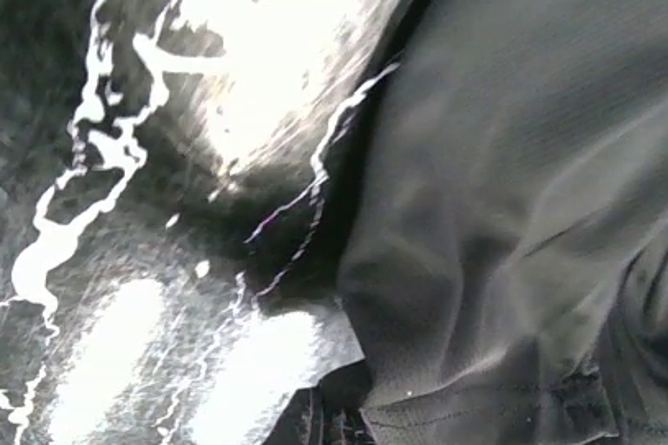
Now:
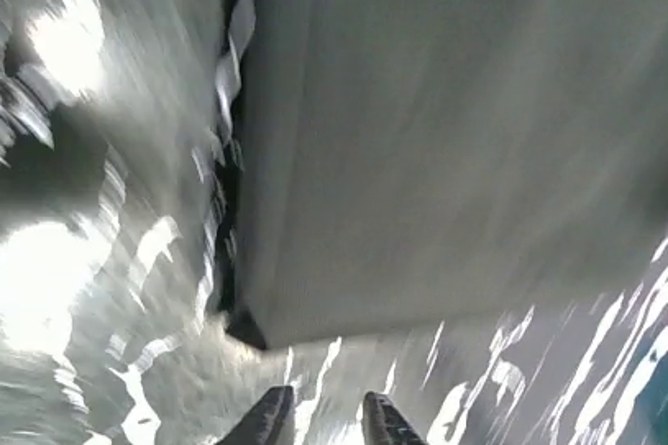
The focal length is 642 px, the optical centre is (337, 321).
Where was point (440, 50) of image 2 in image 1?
out of view
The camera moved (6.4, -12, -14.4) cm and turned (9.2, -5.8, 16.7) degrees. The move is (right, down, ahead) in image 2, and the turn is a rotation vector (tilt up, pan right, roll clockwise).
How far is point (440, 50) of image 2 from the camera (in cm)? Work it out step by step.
Same point in image 1: out of view, so can't triangulate
Depth by eye ≈ 20.7 cm
